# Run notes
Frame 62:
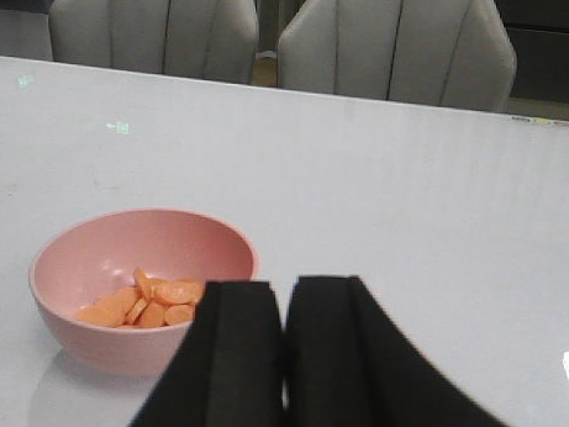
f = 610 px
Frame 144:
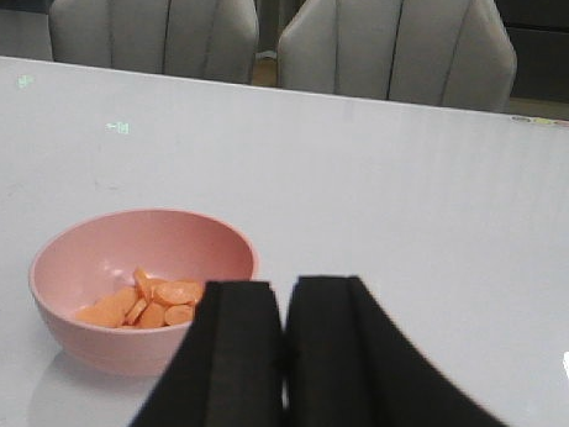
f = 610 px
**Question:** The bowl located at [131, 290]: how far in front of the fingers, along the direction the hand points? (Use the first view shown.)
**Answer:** ~257 mm

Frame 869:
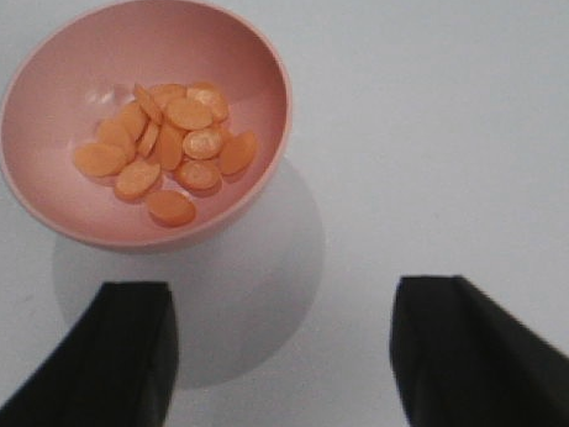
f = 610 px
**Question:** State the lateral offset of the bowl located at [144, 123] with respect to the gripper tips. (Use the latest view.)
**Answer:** 72 mm to the left

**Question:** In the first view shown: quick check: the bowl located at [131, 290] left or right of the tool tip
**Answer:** left

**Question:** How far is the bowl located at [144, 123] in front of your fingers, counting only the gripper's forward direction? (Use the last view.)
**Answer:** ~214 mm

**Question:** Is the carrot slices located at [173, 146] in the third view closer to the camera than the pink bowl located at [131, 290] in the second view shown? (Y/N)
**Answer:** Y

